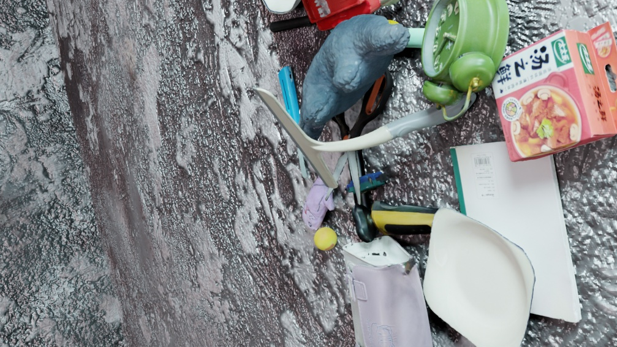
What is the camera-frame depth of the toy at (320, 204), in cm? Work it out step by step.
Edge pixels: (331, 188), (309, 229)
Actual size across the view: about 8.2 cm
Size in pixels = sqrt((331 - 309)^2 + (229 - 188)^2) = 47 px
Focal length: about 560 px
Distance = focal length * actual size / size in pixels = 560 * 8.2 / 47 = 97.7 cm
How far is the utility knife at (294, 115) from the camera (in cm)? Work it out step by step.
Edge pixels: (283, 66), (308, 179)
Actual size across the view: about 21.1 cm
Size in pixels = sqrt((308 - 283)^2 + (179 - 66)^2) = 116 px
Distance = focal length * actual size / size in pixels = 560 * 21.1 / 116 = 101.9 cm
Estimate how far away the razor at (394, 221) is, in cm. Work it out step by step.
Edge pixels: (354, 221), (436, 210)
Actual size across the view: about 12.0 cm
Size in pixels = sqrt((436 - 354)^2 + (221 - 210)^2) = 83 px
Distance = focal length * actual size / size in pixels = 560 * 12.0 / 83 = 81.0 cm
